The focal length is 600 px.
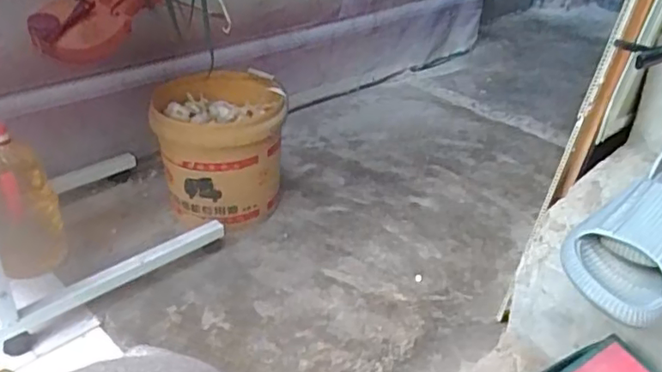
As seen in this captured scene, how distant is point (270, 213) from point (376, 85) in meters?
0.704

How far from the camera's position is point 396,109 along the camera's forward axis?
164.2 centimetres

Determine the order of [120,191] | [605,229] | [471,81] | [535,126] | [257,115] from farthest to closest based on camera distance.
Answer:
1. [471,81]
2. [535,126]
3. [120,191]
4. [257,115]
5. [605,229]

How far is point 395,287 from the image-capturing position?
1.063m

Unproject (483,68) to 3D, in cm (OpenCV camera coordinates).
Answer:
(47.6, -36.7, 182.2)

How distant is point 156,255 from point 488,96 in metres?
1.038

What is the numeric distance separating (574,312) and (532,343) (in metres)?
0.083

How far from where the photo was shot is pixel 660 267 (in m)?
0.518

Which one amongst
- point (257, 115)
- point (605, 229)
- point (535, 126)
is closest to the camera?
point (605, 229)

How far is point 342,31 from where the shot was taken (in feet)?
5.183

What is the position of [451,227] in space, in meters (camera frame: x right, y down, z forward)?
(0.244, 0.084, 1.203)

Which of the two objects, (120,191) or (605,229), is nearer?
(605,229)

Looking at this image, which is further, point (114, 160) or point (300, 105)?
point (300, 105)

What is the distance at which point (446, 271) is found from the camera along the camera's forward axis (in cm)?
110.2

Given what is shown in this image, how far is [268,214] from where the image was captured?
47.37 inches

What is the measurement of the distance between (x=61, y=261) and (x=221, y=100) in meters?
0.417

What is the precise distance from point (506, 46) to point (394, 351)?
1343 millimetres

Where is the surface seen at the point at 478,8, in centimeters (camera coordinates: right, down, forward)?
(49.2, -59.4, 194.3)

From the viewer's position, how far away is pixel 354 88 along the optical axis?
1.745m

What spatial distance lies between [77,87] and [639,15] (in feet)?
2.922

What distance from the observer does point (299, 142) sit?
1.483 meters

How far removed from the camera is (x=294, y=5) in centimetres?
135.8
